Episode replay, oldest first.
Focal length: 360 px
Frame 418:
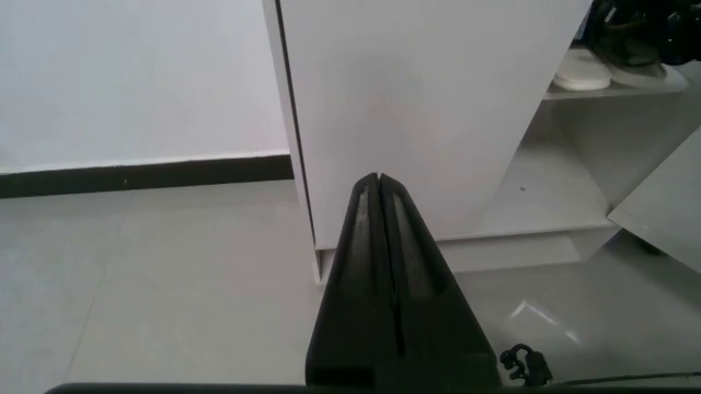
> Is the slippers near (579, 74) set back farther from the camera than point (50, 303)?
No
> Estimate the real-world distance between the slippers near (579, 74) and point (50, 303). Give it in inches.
32.1 in
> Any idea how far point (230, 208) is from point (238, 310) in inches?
7.7 in
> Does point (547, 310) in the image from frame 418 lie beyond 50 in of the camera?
No
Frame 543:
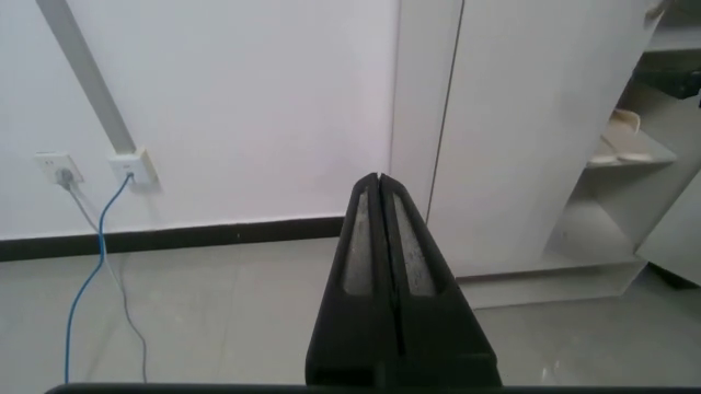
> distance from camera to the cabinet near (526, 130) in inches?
18.5 in
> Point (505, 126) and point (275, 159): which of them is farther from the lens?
Point (275, 159)
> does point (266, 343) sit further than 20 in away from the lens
Yes
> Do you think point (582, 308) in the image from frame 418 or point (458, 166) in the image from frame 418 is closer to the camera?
Point (458, 166) in the image from frame 418
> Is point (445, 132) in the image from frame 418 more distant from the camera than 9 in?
Yes
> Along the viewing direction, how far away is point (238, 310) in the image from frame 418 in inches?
22.7 in
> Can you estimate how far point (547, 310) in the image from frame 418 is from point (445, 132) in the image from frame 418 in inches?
16.2 in
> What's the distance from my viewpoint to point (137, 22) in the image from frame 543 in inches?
22.6 in
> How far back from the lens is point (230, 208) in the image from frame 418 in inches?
26.7 in
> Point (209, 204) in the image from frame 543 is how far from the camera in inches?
31.6 in
